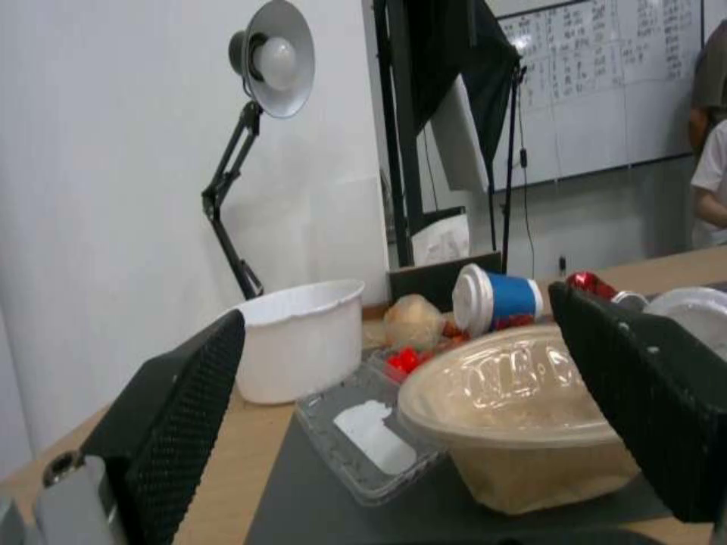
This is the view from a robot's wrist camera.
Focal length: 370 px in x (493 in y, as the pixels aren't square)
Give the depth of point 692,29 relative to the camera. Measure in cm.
Point 692,29 sits about 245.8 centimetres away.
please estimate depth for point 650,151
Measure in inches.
Maybe 100.2 inches.
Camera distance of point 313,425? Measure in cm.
I'd estimate 42.6 centimetres.
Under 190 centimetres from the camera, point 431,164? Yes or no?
No
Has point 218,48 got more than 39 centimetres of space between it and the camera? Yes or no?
Yes
